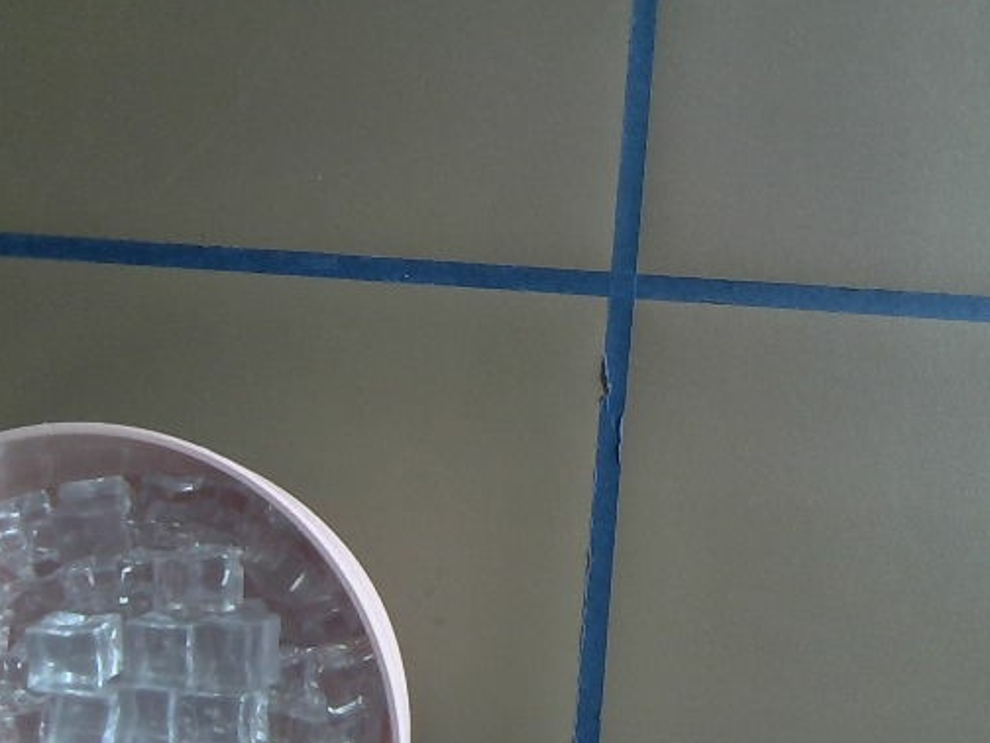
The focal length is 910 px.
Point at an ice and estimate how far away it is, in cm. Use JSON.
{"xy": [73, 647], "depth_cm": 31.0}
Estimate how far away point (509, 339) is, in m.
0.37
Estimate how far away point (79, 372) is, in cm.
37.7
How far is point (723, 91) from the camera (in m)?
0.37
